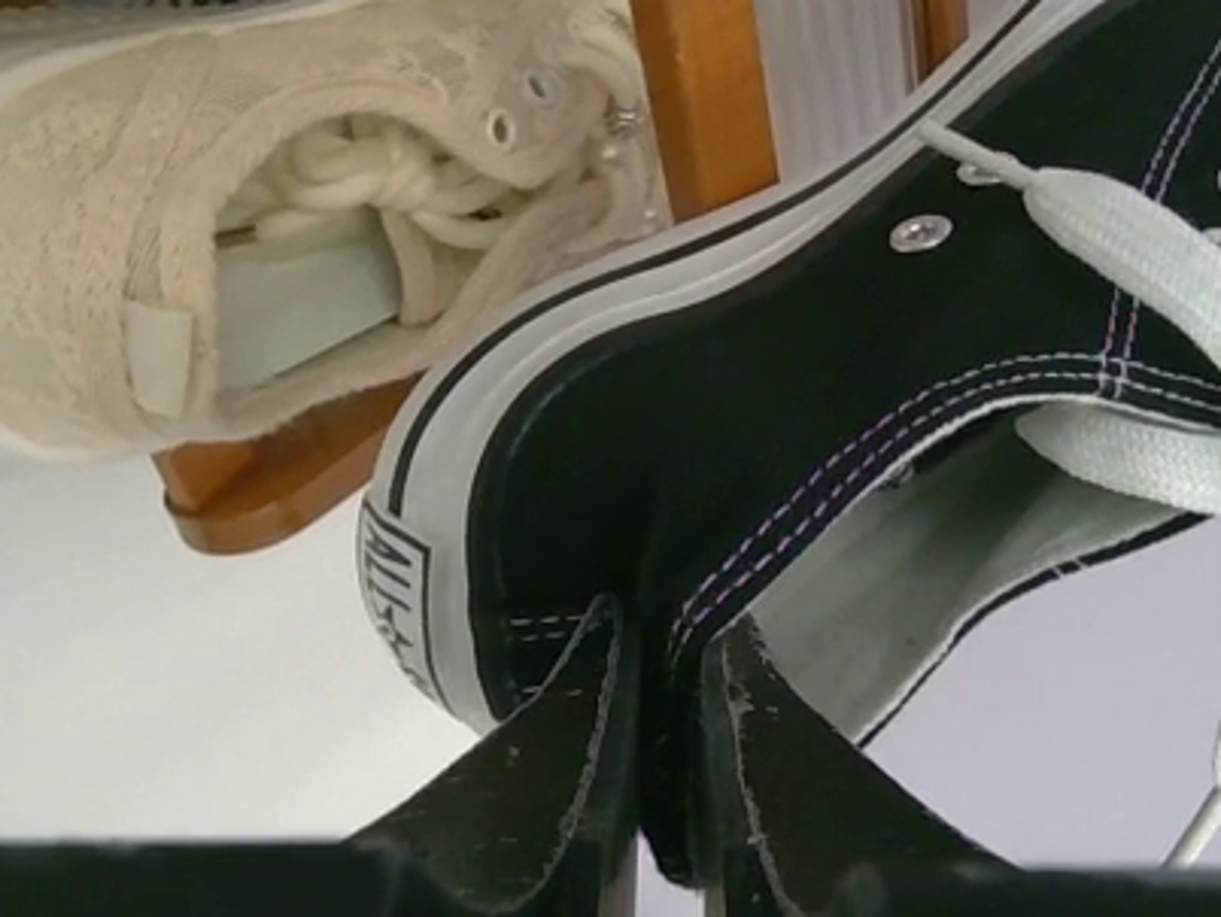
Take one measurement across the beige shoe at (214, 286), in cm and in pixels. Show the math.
Real span ~ 7.4 cm
Endpoints: (165, 14), (242, 435)
Span in the image = sqrt((242 - 165)**2 + (435 - 14)**2) = 428 px
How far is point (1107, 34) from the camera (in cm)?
17.9
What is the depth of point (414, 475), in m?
0.147
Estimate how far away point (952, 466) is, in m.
0.168
